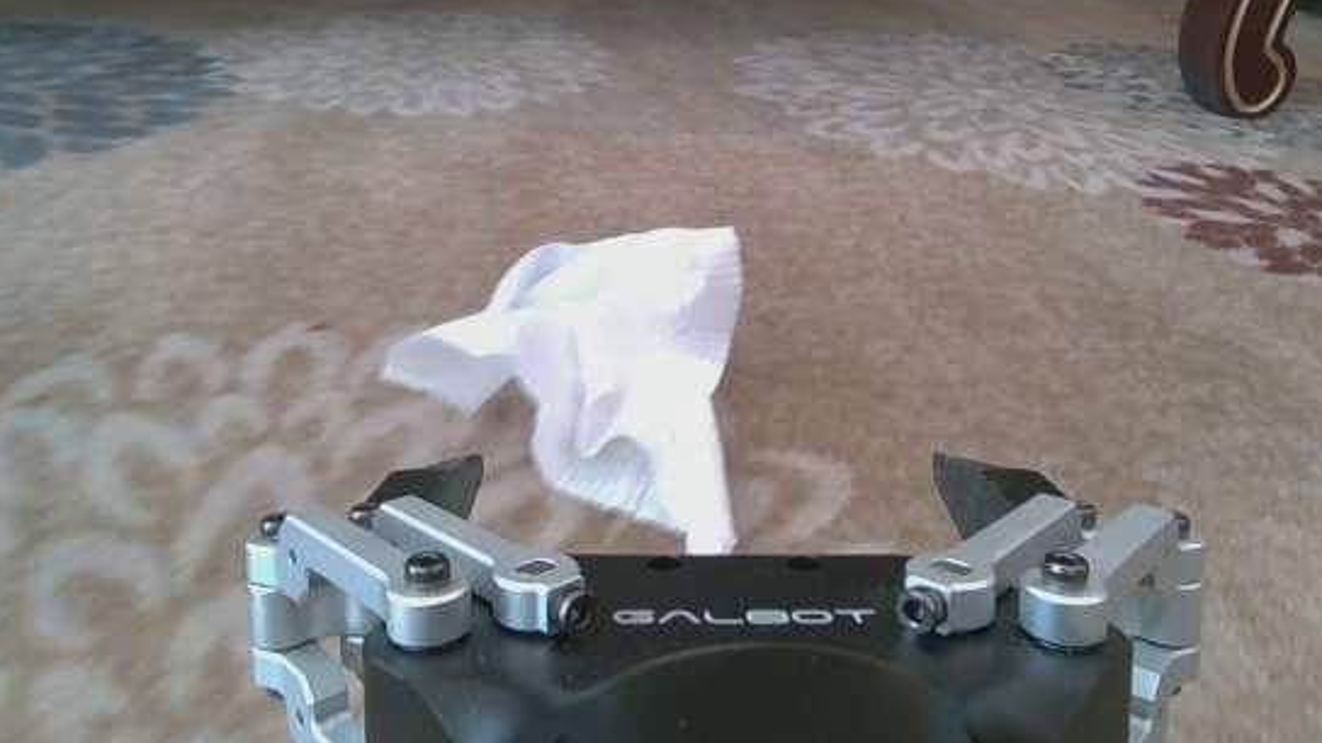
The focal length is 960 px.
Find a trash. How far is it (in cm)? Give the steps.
Pixel: (591, 358)
Endpoints: (384, 380), (717, 389)
Size in the image = √((717 − 384)² + (389 − 380)²) = 333 px
Physical size ≈ 12.1 cm
Distance = focal length × physical size / size in the image = 960 × 12.1 / 333 = 34.9 cm
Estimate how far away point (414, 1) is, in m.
0.990
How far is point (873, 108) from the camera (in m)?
0.768
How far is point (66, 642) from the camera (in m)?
0.260
